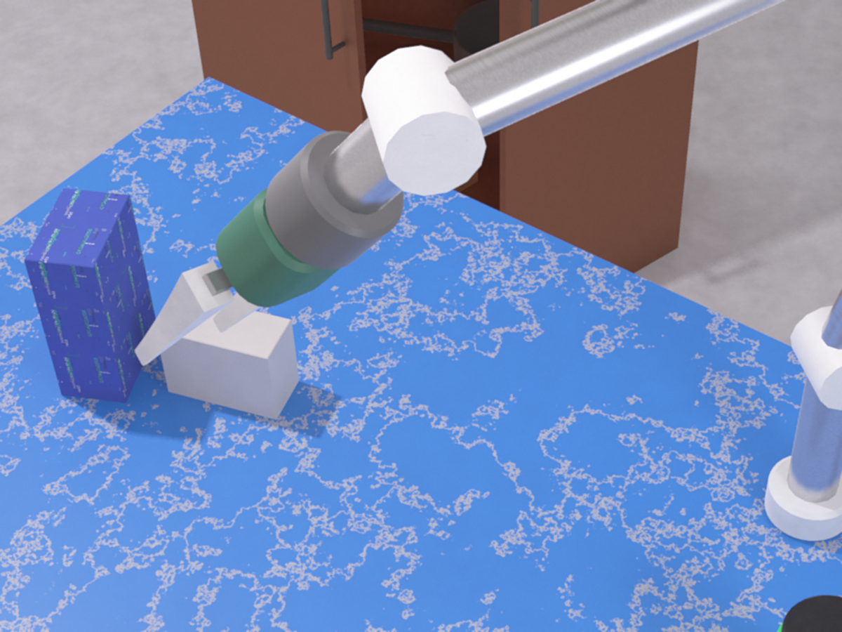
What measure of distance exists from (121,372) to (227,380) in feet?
0.32

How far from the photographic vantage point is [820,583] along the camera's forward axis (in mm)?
1317

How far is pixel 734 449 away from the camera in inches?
55.95

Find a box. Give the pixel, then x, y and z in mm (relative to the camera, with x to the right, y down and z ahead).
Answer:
(236, 364), at (-162, 43, 1431)

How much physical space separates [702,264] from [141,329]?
1.61 m

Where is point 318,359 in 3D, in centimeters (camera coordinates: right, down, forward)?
(-9.6, 4.1, 151.8)

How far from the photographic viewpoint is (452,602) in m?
1.32

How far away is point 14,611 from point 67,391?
0.782 ft

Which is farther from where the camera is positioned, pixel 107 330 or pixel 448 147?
pixel 107 330

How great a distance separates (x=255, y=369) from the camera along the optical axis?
4.677 feet

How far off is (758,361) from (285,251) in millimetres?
693

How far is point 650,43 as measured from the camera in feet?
2.86

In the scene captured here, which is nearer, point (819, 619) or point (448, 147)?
point (448, 147)

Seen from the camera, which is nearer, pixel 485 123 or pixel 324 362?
pixel 485 123

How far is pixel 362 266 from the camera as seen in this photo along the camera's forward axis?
160.8 centimetres

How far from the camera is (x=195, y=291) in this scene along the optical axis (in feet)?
3.15

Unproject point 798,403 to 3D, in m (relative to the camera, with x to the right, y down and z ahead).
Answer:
(0.338, 0.078, 1.458)

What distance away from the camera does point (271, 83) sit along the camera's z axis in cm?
261.6
